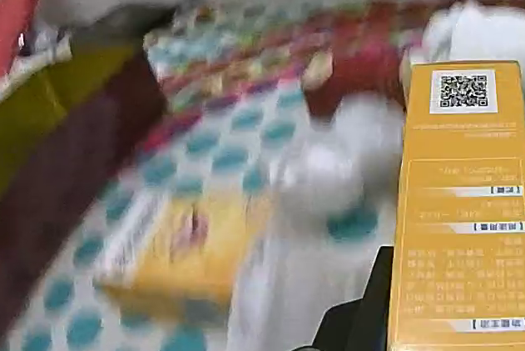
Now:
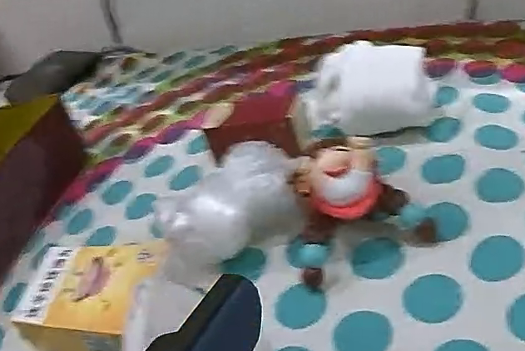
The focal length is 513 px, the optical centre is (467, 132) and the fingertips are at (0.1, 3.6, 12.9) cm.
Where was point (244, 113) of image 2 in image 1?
[343, 71]
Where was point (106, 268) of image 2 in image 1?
[203, 224]
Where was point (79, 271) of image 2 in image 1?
[171, 227]
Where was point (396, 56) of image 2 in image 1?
[507, 22]
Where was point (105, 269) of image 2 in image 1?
[201, 225]
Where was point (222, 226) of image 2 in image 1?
[334, 183]
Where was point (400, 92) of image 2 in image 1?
[515, 59]
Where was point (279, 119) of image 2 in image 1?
[382, 79]
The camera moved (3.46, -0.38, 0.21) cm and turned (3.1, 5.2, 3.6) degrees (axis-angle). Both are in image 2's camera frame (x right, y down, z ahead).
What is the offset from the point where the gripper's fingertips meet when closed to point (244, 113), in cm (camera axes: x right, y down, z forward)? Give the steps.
Match in image 1: (343, 71)
Lens distortion: too large to triangulate
Estimated depth ≈ 28.3 cm
Right of the camera ≈ -13.2 cm
Down from the camera ≈ -1.1 cm
Offset = (right, down, depth) − fingertips = (-13.2, -1.1, 28.3) − (0.1, 3.6, 12.9) = (-13.3, -4.7, 15.4) cm
If I closed now, would that point be between the fingertips? no
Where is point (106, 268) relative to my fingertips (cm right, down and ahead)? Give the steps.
Match in image 1: (203, 224)
Lens distortion: too large to triangulate
Estimated depth ≈ 18.0 cm
Right of the camera ≈ -16.0 cm
Down from the camera ≈ 6.0 cm
Offset = (right, down, depth) − fingertips = (-16.0, 6.0, 18.0) − (0.1, 3.6, 12.9) = (-16.1, 2.4, 5.1) cm
If I closed now, would that point be between the fingertips? no
